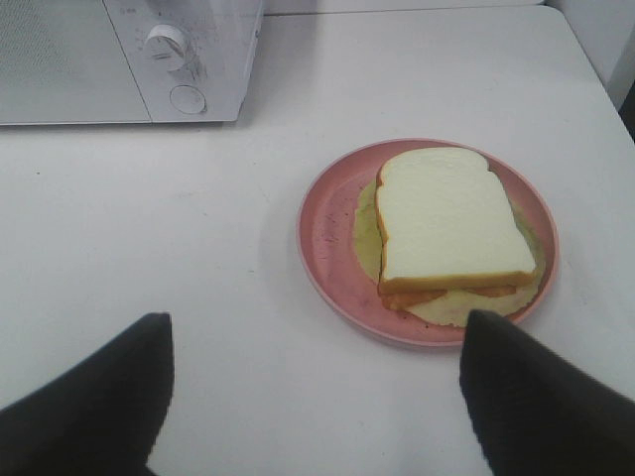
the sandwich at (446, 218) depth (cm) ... 37.9
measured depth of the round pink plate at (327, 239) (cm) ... 42.9
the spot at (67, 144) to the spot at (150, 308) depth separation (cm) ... 13.5
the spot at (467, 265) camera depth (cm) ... 35.1
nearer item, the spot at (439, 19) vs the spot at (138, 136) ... spot at (138, 136)
